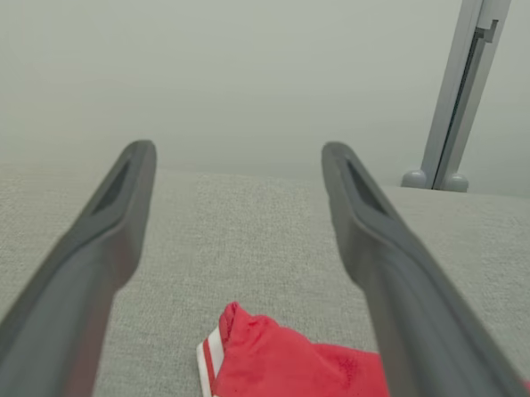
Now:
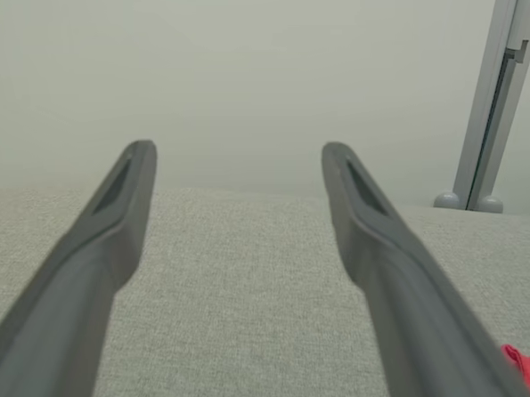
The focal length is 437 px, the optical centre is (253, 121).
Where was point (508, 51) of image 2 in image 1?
[478, 30]
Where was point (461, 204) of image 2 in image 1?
[428, 181]
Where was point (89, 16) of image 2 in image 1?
out of view
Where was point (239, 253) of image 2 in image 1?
[205, 238]
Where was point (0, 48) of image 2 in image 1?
out of view
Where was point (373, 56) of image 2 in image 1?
[345, 34]
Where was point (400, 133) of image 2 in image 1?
[371, 112]
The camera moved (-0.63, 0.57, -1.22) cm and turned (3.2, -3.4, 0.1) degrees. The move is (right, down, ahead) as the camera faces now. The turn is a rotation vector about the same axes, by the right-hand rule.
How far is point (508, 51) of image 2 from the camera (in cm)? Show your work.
Match in image 1: (478, 30)
Lens distortion: small
Corrected for the turn = (478, 30) rotated by (-3.2, 3.4, -0.1) degrees = (509, 52)
Shift in x = 509 - 508 = 1 px, too small to triangulate
Depth by eye ≈ 67.3 cm
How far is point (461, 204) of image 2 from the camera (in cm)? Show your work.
Match in image 1: (428, 181)
Lens distortion: small
Corrected for the turn = (428, 181) rotated by (-3.2, 3.4, -0.1) degrees = (461, 208)
Shift in y = 208 - 204 = 4 px, too small to triangulate
Depth by eye ≈ 75.9 cm
